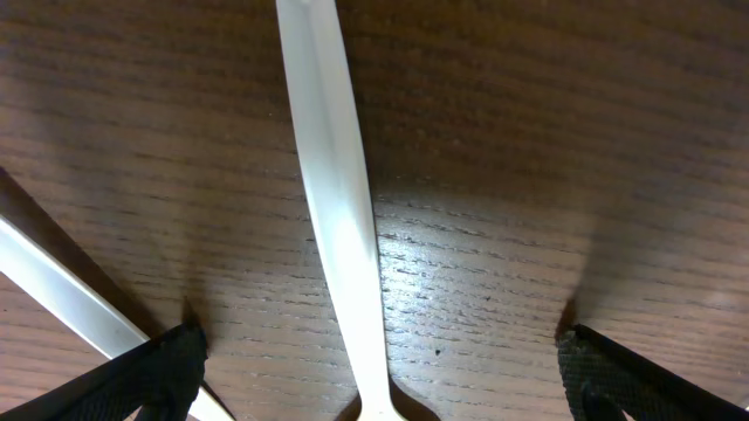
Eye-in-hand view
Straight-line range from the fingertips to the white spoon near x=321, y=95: 6.3 cm.
